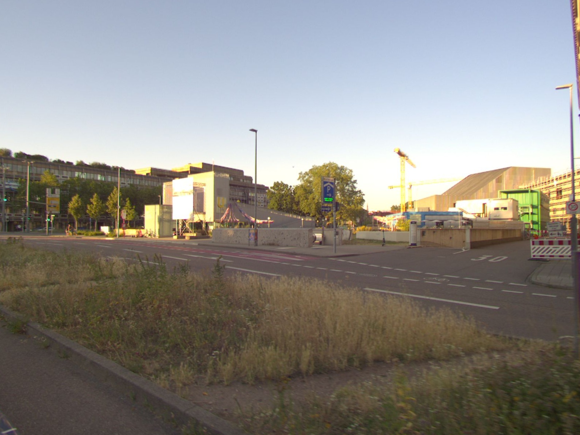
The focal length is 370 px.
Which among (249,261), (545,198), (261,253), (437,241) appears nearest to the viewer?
(249,261)

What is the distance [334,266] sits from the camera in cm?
1493

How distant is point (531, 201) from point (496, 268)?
2549 inches

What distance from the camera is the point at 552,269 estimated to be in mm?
13926

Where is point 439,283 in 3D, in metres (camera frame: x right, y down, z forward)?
(4.28, 1.84, 10.79)

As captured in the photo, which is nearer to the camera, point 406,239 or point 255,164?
point 255,164

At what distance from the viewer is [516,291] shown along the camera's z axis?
9707 mm

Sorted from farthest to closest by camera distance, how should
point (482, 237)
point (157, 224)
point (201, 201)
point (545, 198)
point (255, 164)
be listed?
point (545, 198)
point (201, 201)
point (157, 224)
point (482, 237)
point (255, 164)

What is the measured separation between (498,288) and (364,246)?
744 inches

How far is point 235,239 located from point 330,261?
1767 cm

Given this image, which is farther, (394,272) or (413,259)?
(413,259)

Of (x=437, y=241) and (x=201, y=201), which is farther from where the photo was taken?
(x=201, y=201)

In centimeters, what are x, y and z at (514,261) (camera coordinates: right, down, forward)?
(1075, 205, 1823)

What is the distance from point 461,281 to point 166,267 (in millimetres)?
9594

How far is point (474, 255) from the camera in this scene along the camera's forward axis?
2119 cm

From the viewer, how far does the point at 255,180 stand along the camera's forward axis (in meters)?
27.8

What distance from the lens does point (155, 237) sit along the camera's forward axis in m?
46.2

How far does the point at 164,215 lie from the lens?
153ft

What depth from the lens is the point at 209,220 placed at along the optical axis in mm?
71430

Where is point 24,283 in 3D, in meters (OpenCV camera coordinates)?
(-5.72, 1.38, 7.57)

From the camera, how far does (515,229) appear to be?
45.7 metres

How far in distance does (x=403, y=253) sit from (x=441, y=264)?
18.3 feet

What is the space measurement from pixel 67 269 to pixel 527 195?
78.4 metres
